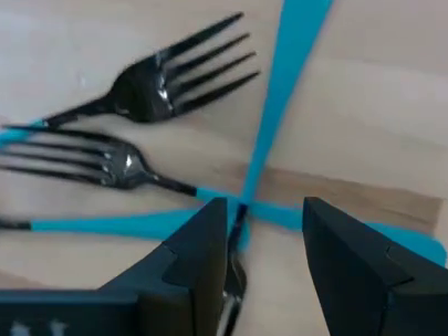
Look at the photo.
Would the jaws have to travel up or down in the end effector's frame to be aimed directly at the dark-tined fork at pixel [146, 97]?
up
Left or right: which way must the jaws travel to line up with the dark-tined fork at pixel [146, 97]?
left
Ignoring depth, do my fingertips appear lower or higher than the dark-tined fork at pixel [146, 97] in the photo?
lower
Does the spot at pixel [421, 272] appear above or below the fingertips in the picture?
below
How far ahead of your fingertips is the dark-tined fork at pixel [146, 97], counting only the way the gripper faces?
approximately 5.0 cm
